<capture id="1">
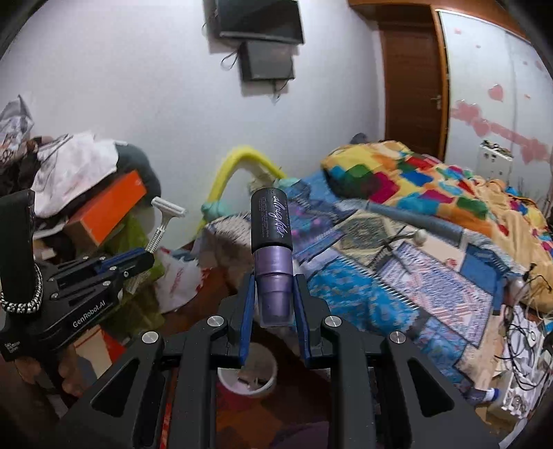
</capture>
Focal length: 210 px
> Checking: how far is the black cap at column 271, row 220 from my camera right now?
12.5 cm
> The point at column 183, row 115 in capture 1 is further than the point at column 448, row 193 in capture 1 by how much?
30.2 cm
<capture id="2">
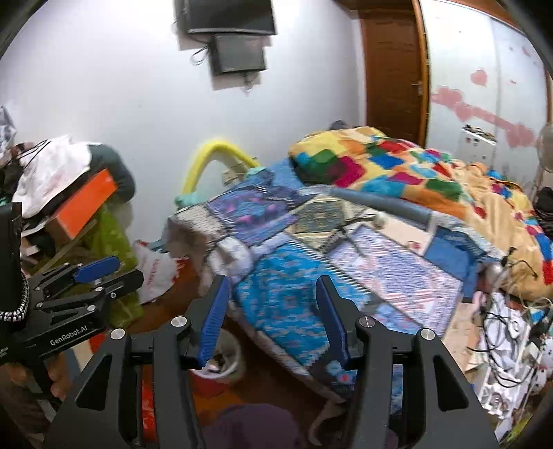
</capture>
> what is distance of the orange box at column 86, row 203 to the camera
46.8 cm
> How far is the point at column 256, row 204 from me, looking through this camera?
63.4 cm
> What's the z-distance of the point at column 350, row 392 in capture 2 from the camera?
30.3 cm
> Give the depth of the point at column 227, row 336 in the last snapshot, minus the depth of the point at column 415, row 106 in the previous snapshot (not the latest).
-129.5 cm
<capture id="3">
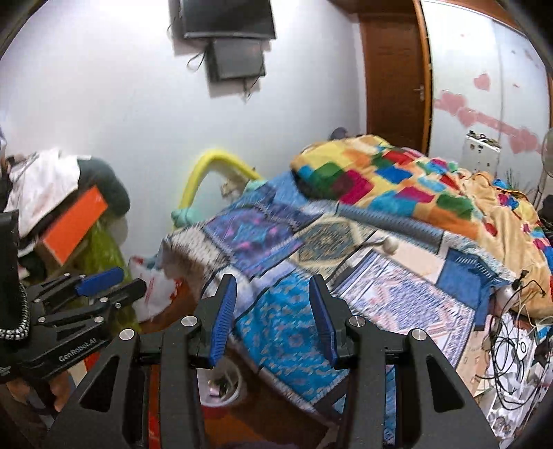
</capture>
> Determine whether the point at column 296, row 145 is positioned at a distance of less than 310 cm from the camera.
yes
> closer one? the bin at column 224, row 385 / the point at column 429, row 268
the point at column 429, row 268
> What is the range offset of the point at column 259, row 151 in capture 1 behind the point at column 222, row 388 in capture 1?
74.6 cm
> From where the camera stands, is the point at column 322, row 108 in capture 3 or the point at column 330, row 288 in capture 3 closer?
the point at column 330, row 288 in capture 3
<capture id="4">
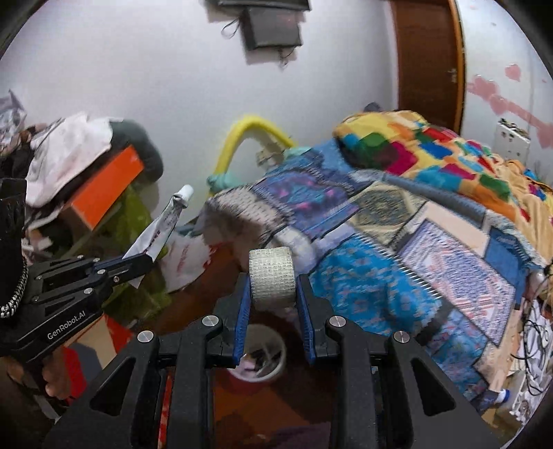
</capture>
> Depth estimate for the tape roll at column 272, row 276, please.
11.5 cm
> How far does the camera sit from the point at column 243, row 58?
91.0 cm
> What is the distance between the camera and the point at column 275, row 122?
127.5 cm
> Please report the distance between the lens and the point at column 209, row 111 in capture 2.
113.7 cm
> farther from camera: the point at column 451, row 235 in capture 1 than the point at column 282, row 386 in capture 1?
no
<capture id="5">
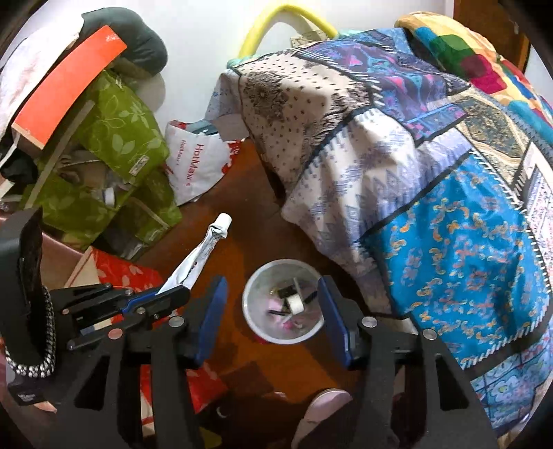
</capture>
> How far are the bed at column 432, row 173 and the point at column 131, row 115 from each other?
54.3 cm
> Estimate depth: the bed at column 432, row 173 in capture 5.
17.0 cm
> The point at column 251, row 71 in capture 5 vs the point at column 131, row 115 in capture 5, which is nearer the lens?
the point at column 251, row 71 in capture 5
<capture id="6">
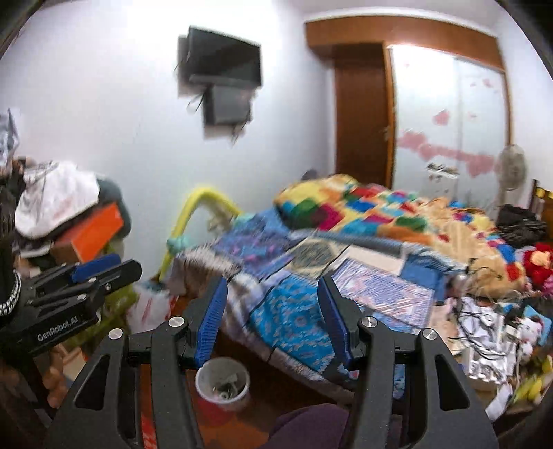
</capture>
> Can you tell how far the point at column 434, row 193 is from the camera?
152.5 cm
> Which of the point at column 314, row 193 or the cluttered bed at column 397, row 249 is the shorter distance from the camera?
the cluttered bed at column 397, row 249
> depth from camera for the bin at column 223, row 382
65.9 cm
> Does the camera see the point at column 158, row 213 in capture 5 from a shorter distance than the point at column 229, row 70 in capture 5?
no
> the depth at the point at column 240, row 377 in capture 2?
61.5 cm
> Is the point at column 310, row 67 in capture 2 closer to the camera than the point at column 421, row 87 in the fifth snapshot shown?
no
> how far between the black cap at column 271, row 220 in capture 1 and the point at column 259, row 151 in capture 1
134.4 cm
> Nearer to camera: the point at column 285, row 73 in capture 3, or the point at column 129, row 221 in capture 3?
the point at column 129, row 221 in capture 3
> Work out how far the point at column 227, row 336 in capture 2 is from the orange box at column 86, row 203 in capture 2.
61.3 cm
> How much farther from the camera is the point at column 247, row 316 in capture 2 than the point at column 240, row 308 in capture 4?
36.6 cm
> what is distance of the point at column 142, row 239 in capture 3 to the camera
107.2 cm
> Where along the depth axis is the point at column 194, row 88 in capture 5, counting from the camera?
74.1 cm
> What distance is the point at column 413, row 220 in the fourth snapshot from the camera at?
42.8 cm
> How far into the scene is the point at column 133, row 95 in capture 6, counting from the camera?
81.7 cm
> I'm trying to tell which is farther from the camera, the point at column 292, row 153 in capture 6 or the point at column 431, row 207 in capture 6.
the point at column 292, row 153 in capture 6
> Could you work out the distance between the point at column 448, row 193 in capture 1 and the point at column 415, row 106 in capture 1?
219.1 cm
